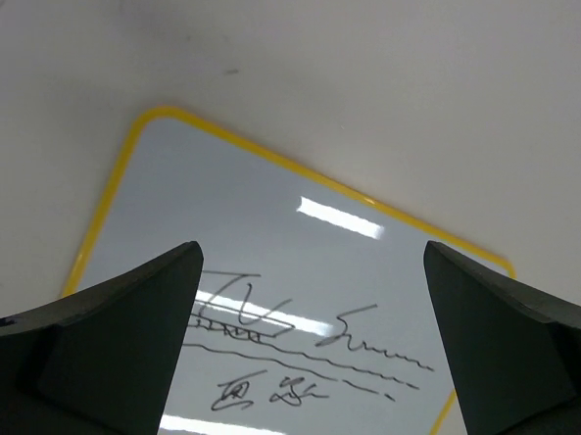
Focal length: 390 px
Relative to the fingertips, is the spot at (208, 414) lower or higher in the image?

lower

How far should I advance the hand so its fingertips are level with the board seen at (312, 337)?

approx. 1.9 centimeters

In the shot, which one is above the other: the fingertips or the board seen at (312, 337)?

the fingertips

